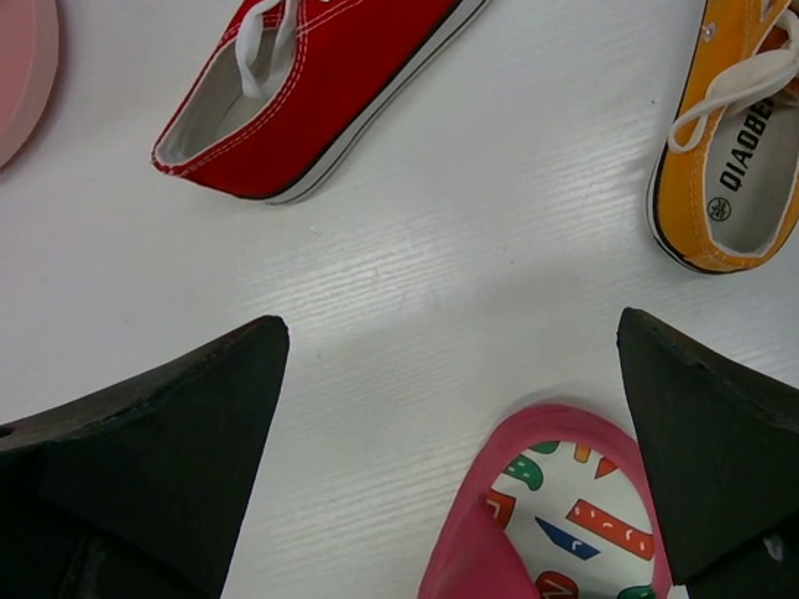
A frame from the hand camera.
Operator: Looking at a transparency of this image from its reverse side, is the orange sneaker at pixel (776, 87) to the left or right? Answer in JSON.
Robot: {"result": "left"}
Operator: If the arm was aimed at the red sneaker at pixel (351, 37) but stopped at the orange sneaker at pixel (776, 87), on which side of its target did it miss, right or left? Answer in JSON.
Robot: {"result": "right"}
